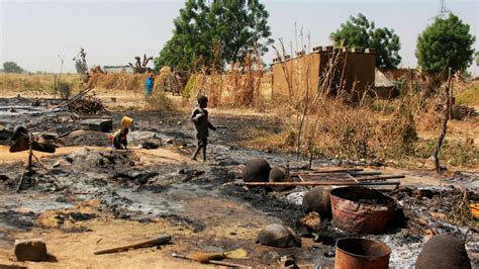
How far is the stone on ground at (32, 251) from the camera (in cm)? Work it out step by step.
Edge pixels: (13, 250), (47, 250)
Real size ≈ 30.1 cm
Size in the image = 47 - 13 = 34 px
Focal length ≈ 470 px
Distance = focal length * real size / size in the image = 470 * 30.1 / 34 = 416.1 cm
